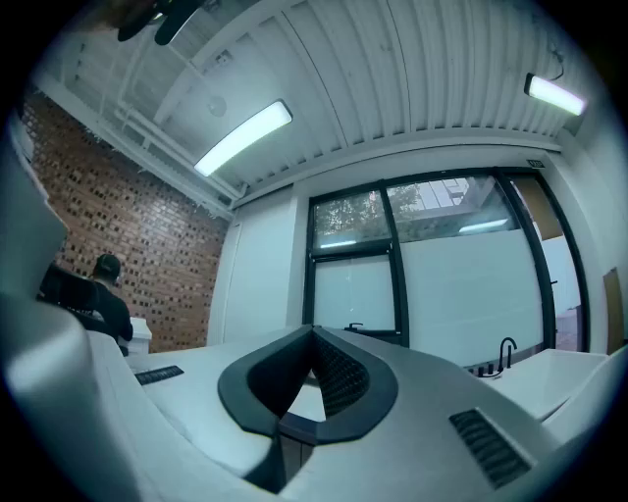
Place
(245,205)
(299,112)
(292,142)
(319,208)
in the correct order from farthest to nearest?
(245,205)
(319,208)
(292,142)
(299,112)

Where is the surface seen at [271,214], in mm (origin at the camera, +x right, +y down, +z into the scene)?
(-687, -650, 2517)

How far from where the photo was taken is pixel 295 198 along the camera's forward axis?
227.7 cm

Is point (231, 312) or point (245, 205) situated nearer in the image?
point (231, 312)

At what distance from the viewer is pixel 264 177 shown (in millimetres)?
2683

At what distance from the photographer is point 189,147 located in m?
1.752

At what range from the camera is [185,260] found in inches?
85.69

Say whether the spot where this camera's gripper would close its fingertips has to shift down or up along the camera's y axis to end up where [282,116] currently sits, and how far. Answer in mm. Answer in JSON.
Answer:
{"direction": "up", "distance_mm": 1431}

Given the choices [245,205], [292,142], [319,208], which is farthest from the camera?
[245,205]

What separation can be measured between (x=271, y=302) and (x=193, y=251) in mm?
1833

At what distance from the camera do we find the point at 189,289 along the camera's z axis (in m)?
2.146

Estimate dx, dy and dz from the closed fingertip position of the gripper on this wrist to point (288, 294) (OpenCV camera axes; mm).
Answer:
(-254, 468, 1640)

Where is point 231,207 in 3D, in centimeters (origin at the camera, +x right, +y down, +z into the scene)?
(-169.6, -94.1, 289.9)

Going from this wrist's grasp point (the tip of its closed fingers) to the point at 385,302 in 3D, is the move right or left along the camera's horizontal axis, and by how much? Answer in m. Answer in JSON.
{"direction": "right", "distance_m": 0.865}

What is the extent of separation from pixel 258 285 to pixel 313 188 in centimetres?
184.2

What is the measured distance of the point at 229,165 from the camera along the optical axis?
2.308 m

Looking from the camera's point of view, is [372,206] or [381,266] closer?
[381,266]

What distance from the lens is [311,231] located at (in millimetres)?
2372

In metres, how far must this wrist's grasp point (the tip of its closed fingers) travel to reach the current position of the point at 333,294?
1.856

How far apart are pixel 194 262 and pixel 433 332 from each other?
3.686 m

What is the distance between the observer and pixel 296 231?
6.812 ft

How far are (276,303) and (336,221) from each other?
59.07 inches

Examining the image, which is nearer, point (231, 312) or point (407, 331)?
point (407, 331)

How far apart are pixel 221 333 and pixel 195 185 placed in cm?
277.9

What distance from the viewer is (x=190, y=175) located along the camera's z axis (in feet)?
7.341

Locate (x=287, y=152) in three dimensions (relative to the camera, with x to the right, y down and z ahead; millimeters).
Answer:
(-389, -1628, 2177)

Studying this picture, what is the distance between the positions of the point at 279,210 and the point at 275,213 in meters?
0.087
